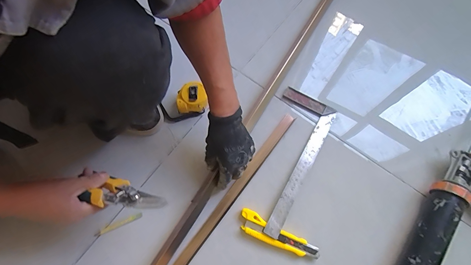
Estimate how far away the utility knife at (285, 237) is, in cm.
49.9
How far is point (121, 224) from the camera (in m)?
0.506
